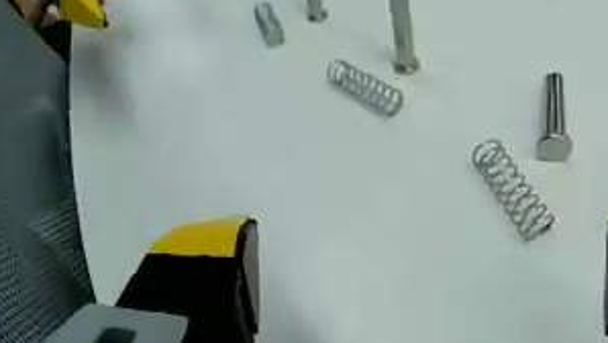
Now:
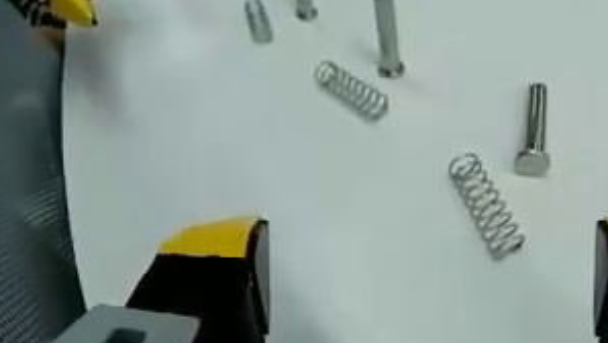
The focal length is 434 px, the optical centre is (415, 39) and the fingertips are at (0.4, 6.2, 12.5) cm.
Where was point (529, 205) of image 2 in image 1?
[552, 189]
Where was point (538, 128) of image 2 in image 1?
[557, 114]
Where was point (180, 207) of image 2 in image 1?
[185, 206]
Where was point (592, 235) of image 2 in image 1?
[604, 235]
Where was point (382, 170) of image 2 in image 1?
[402, 162]
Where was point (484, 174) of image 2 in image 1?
[508, 159]
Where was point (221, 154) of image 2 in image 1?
[235, 153]
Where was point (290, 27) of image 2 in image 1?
[301, 29]
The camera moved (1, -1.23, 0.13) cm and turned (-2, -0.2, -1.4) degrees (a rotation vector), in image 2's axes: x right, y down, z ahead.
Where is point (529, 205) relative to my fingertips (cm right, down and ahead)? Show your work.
In image 1: (552, 189)
Lens distortion: significant, but it mostly cancels in the depth
Corrected for the turn = (552, 189) rotated by (2, 0.2, 1.4) degrees = (549, 176)
Shift in y = 176 − 205 = -29 px
Pixels from centre = 176 − 39 = 137 px
Depth = (focal length × move down − pixels from centre × move ahead) ÷ shift = (434 × (-1.23) − 137 × 0.13) ÷ (-29) = (-533.82 − 17.81) ÷ (-29) = -551.63 ÷ (-29) = 19.0 cm
Right of the camera ≈ 5.4 cm
Down from the camera ≈ 7.8 cm
From the fingertips = (right, down, depth) − fingertips = (5.4, 7.8, 19.0) − (0.4, 6.2, 12.5) = (5.0, 1.6, 6.5) cm
Is that point where the fingertips would close? no
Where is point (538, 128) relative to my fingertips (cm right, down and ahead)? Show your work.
In image 1: (557, 114)
Lens distortion: small
Corrected for the turn = (557, 114) rotated by (2, 0.2, 1.4) degrees = (556, 102)
Shift in y = 102 − 128 = -26 px
Pixels from centre = 102 − 39 = 63 px
Depth = (focal length × move down − pixels from centre × move ahead) ÷ shift = (434 × (-1.23) − 63 × 0.13) ÷ (-26) = (-533.82 − 8.19) ÷ (-26) = -542.01 ÷ (-26) = 20.8 cm
Right of the camera ≈ 6.1 cm
Down from the camera ≈ 4.4 cm
From the fingertips = (right, down, depth) − fingertips = (6.1, 4.4, 20.8) − (0.4, 6.2, 12.5) = (5.7, -1.8, 8.3) cm
Is that point where the fingertips would close? no
